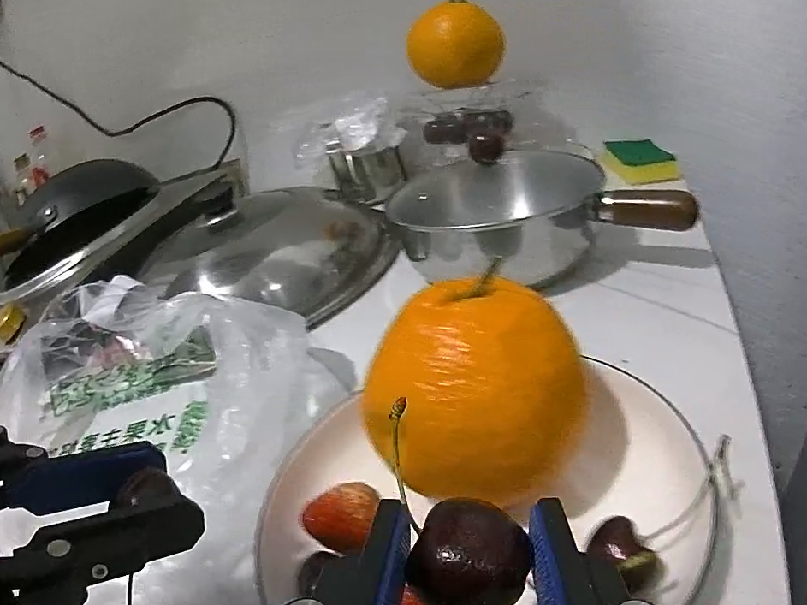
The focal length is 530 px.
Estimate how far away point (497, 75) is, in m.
0.556
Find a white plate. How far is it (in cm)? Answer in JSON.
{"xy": [638, 462], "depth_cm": 22.3}
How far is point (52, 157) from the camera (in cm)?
69.0
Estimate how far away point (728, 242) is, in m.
0.617
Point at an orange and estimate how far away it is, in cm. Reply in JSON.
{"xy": [486, 369], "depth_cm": 17.6}
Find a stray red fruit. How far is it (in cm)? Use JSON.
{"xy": [339, 519], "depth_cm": 19.8}
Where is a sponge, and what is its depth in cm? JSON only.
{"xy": [634, 160], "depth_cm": 51.2}
